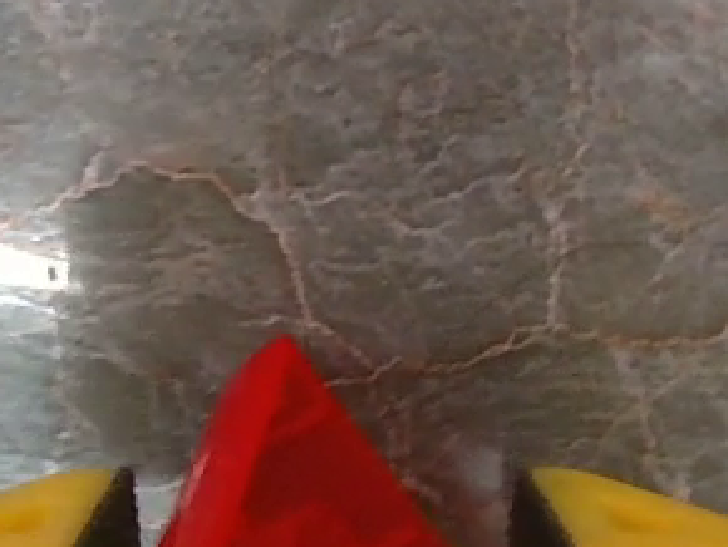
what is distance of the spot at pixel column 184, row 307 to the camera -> about 3.8 inches
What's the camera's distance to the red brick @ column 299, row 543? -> about 3.1 inches
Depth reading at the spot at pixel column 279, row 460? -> about 3.2 inches
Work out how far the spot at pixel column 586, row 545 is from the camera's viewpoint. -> about 3.1 inches
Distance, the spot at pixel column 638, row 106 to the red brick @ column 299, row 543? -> about 1.8 inches
